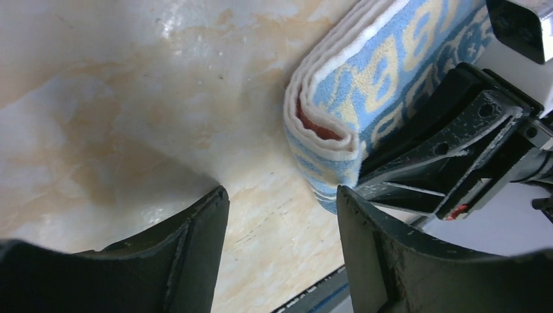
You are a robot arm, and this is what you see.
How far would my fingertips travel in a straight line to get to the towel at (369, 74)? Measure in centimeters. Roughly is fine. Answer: It's 8 centimeters.
